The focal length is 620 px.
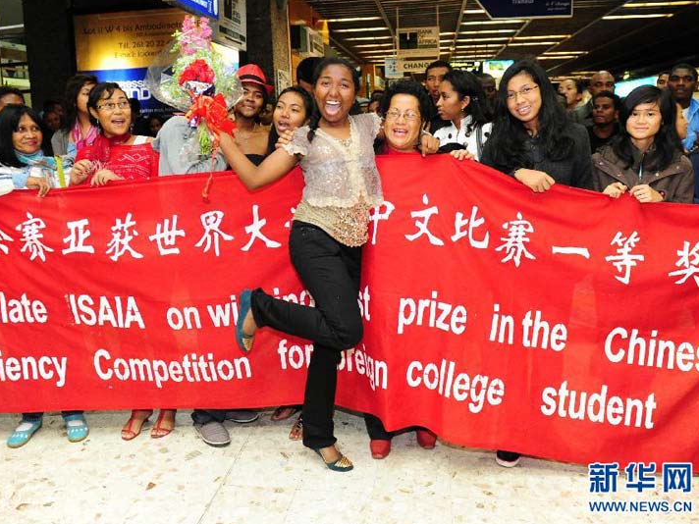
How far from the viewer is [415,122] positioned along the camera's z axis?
2828 millimetres

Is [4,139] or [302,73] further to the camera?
[302,73]

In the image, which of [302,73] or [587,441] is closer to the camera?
[587,441]

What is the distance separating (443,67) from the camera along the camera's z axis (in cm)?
482

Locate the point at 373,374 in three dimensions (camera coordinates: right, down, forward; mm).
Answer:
(113, 529, 2940)

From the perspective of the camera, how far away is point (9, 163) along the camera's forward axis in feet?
10.4

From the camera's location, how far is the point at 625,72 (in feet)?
85.9

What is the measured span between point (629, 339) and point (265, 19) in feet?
26.4

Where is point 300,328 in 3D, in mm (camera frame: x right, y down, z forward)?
(-205, 279, 2630)

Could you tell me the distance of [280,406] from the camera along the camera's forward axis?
10.9ft

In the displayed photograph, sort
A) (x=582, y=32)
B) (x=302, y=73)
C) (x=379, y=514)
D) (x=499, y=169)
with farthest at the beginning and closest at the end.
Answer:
(x=582, y=32) > (x=302, y=73) > (x=499, y=169) > (x=379, y=514)

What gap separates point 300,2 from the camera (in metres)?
11.5

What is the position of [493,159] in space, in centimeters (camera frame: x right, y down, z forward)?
(67, -48, 293)

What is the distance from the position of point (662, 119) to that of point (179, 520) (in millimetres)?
2677

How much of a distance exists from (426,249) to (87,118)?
211 centimetres

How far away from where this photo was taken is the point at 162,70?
2.76 meters

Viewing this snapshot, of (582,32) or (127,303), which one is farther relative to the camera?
(582,32)

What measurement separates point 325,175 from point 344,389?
111cm

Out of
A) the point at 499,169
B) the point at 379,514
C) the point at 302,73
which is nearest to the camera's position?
the point at 379,514

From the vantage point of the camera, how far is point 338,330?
2.61m

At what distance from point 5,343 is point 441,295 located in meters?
2.21

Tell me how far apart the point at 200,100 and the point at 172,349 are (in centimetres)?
129

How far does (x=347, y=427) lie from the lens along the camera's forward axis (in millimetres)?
3273
